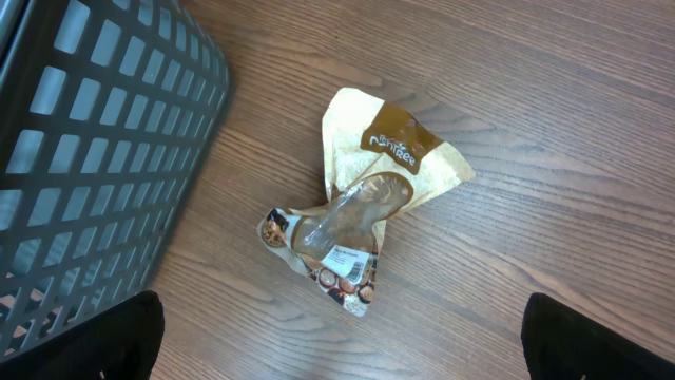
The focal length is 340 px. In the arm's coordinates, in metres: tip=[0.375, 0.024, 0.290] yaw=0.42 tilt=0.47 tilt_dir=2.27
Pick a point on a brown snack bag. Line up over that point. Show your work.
Brown snack bag: at (392, 167)
Going straight down, the gripper lands at: (371, 223)
Offset right in the picture ≈ 0.020 m
Offset up in the picture ≈ 0.056 m
Picture right, in the arm's axes = (cos(yaw), sin(yaw)) = (cos(0.42), sin(0.42)) = (0.913, 0.408)
Picture up, in the arm's axes = (-sin(yaw), cos(yaw)) = (-0.408, 0.913)
Move = offset right * picture right + offset up * picture up = 0.020 * (0.913, 0.408) + 0.056 * (-0.408, 0.913) = (-0.005, 0.059) m
New position = tip + move = (0.375, 0.024) + (-0.005, 0.059) = (0.370, 0.083) m
Length of the move = sqrt((-0.005)^2 + 0.059^2) = 0.059 m
Lined up to begin with (within 0.02 m)? 0.059 >= 0.02, so no
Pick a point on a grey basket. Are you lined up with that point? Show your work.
Grey basket: at (116, 82)
Going straight down, the gripper lands at: (371, 223)
Offset right in the picture ≈ -0.171 m
Offset up in the picture ≈ 0.105 m
Picture right, in the arm's axes = (cos(yaw), sin(yaw)) = (cos(0.42), sin(0.42)) = (0.913, 0.408)
Picture up, in the arm's axes = (-sin(yaw), cos(yaw)) = (-0.408, 0.913)
Move = offset right * picture right + offset up * picture up = -0.171 * (0.913, 0.408) + 0.105 * (-0.408, 0.913) = (-0.199, 0.026) m
New position = tip + move = (0.375, 0.024) + (-0.199, 0.026) = (0.176, 0.050) m
Length of the move = sqrt((-0.199)^2 + 0.026^2) = 0.201 m
Lined up (within 0.02 m)? 0.201 >= 0.02, so no
